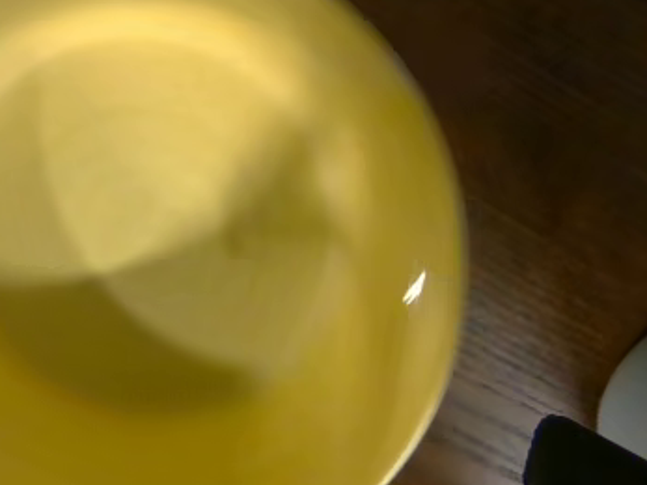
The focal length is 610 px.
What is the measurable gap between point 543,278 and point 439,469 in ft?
0.187

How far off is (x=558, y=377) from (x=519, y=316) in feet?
0.066

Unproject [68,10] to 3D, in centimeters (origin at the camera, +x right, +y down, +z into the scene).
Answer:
(-5.2, -4.8, 11.8)

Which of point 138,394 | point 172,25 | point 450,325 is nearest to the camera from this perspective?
point 450,325

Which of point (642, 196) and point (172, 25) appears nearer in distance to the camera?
point (172, 25)

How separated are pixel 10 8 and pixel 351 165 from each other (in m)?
0.076

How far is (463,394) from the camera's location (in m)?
0.159

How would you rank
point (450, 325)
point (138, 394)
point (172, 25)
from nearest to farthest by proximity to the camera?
1. point (450, 325)
2. point (172, 25)
3. point (138, 394)

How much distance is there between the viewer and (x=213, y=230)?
0.140 meters

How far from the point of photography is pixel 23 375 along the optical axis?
0.455 ft

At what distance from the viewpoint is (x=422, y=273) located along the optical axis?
0.102m

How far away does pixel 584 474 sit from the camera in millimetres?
86

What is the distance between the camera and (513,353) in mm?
157

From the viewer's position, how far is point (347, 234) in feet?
0.456

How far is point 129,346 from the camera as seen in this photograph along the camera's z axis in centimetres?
14.4

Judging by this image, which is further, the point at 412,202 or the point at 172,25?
the point at 172,25

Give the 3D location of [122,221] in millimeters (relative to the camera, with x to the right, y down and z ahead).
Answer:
(-47, -5, 137)

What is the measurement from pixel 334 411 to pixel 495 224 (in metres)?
0.058

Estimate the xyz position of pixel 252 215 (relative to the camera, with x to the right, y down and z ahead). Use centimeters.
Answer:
(-1.7, -0.6, 14.0)

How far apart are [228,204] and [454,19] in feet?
0.209

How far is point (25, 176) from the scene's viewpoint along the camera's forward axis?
13.2 centimetres

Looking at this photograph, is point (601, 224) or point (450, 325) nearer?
point (450, 325)

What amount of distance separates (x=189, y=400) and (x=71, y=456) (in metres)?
0.030
